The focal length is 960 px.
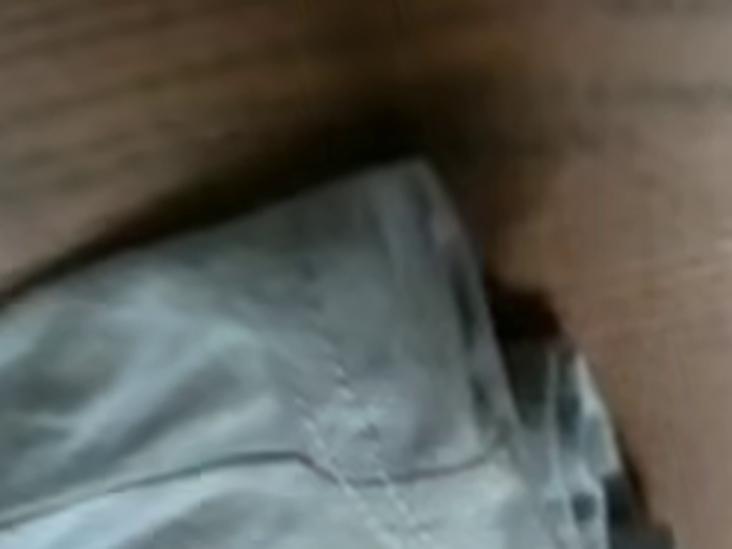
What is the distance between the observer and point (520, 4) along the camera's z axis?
0.092 meters

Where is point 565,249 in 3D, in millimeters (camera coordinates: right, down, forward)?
(24, -3, 111)

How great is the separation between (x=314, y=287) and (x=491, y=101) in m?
0.029

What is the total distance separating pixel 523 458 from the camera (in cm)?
12.0

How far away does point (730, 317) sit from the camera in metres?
0.116

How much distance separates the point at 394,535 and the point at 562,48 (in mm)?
69

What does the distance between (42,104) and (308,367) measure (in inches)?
1.61

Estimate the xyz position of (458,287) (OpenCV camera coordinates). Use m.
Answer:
(0.011, 0.001, 0.107)

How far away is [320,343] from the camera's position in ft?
0.371

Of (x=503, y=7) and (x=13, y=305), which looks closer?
(x=503, y=7)

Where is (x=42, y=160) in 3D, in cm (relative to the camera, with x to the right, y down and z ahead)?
(-3.5, -1.2, 10.9)

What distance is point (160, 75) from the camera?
101 millimetres

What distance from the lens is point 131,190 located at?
0.363 ft

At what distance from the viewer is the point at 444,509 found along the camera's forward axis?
0.409 ft

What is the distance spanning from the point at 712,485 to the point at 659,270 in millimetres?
43

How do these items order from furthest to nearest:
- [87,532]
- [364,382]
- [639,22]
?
[87,532]
[364,382]
[639,22]

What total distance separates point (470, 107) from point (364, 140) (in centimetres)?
1.2

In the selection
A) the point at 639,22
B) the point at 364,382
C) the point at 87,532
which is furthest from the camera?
the point at 87,532

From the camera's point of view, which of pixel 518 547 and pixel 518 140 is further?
pixel 518 547

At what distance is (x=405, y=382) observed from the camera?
114 mm

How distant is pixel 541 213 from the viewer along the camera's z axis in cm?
10.8

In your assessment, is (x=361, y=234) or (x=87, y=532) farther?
(x=87, y=532)

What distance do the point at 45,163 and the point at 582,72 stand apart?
0.059 meters
